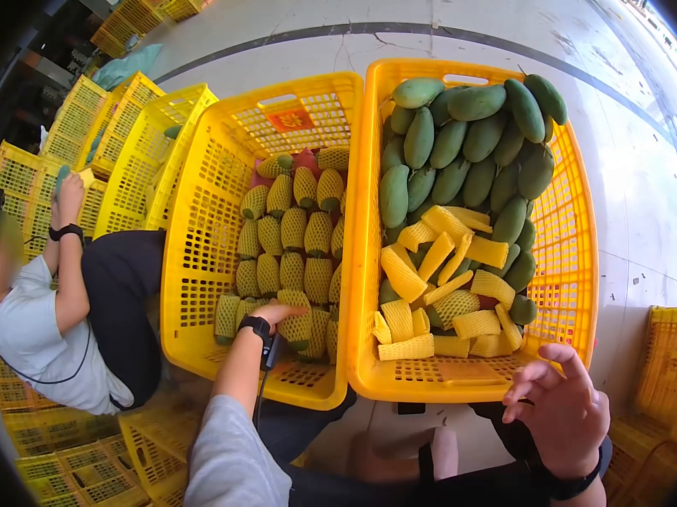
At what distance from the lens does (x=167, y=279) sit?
46.1cm

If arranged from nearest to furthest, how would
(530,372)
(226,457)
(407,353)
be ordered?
(530,372)
(226,457)
(407,353)

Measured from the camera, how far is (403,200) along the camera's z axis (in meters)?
0.501

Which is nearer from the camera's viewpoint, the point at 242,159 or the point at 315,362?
the point at 315,362

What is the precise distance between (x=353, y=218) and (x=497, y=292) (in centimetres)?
36.1

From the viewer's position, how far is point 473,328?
1.457 feet

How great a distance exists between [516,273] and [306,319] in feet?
1.575

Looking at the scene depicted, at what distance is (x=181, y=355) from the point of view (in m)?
0.440

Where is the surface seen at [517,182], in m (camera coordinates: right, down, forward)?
(0.373, -0.153, 0.438)

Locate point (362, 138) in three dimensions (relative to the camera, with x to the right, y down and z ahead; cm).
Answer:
(3.7, -18.4, 38.5)

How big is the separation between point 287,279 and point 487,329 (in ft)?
1.575

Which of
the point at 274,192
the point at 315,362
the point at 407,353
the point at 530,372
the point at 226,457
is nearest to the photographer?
the point at 530,372

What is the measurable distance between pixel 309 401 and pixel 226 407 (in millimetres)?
146

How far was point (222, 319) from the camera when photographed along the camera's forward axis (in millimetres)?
579

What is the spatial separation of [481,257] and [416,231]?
14.9 centimetres

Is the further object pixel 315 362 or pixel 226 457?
pixel 315 362

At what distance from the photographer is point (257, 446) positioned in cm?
22.7

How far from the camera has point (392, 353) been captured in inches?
18.03

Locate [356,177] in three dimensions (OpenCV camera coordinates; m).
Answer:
(0.027, -0.114, 0.377)

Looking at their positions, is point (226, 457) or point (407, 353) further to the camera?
point (407, 353)

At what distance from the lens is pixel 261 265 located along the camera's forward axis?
67.2 cm

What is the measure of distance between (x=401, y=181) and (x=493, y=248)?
0.748 feet

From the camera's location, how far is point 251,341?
0.353 meters
